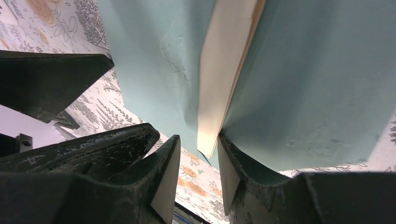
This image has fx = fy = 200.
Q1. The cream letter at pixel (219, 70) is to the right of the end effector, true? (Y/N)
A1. Y.

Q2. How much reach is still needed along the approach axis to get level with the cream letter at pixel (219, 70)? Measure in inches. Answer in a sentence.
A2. Counting only the direction the gripper points, the cream letter at pixel (219, 70) is ahead of the jaw tips by 0.2 inches.

